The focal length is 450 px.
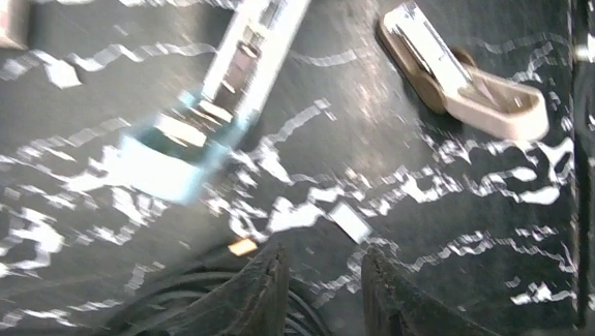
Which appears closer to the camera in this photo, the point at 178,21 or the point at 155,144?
the point at 155,144

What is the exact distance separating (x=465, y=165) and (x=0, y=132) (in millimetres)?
260

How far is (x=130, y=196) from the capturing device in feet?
0.827

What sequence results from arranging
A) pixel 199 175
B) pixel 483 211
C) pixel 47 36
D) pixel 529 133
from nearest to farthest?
pixel 199 175 → pixel 529 133 → pixel 47 36 → pixel 483 211

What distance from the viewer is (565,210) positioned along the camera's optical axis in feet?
0.898

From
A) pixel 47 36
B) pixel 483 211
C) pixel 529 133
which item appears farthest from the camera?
pixel 483 211

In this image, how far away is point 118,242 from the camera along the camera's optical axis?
252 mm

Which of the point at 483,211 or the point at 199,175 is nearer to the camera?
the point at 199,175

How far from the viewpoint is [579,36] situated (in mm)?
278

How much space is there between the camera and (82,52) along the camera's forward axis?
0.250 meters

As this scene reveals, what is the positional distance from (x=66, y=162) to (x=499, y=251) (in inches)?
10.13

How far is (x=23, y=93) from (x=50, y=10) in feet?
0.150

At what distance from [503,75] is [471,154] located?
5.2 centimetres

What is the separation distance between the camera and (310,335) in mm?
254

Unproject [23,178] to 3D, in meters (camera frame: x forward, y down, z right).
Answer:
(0.248, 0.006, -0.145)

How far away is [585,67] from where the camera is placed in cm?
27.8

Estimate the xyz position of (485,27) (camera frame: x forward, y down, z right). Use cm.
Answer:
(26.8, -8.5, 11.4)

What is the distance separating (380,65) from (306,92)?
4.6cm

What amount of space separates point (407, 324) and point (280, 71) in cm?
20.0

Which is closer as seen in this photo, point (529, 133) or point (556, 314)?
point (529, 133)

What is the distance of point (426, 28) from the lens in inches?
9.75

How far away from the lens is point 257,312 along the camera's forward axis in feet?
0.292

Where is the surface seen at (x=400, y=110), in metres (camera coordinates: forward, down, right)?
(0.264, -0.034, 0.062)
